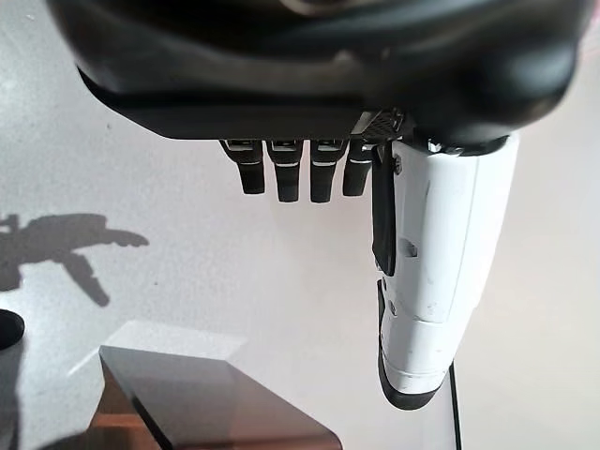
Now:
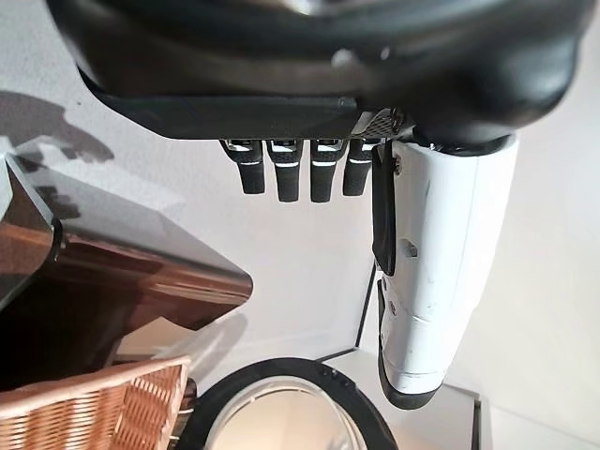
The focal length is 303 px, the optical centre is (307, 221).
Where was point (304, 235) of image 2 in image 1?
[367, 347]
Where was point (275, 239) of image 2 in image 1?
[339, 360]
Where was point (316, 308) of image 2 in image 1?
[400, 431]
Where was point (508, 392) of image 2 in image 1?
out of view
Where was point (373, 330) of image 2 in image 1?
[473, 444]
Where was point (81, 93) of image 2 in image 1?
[156, 273]
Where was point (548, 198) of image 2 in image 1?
out of view
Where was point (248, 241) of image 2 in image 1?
[313, 369]
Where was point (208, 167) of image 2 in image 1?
[265, 304]
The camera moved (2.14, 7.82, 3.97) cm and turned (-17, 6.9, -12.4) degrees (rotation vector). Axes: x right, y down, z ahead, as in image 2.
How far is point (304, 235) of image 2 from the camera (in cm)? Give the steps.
Same point in image 1: (367, 347)
Lens distortion: small
Without the rotation = (367, 347) rotated by (17, -6.9, 12.4) degrees = (310, 255)
Shift in y = 255 − 235 = 20 px
Pixels from centre = 255 − 221 = 34 px
Depth = (focal length × move down − pixels from centre × move ahead) ÷ shift = (303 × 7.82 − 34 × 3.97) ÷ 20 = (2369.46 − 134.98) ÷ 20 = 2234.48 ÷ 20 = 111.7 cm
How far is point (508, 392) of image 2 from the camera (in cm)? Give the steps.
Same point in image 1: out of view, so can't triangulate
Depth by eye ≈ 137.7 cm
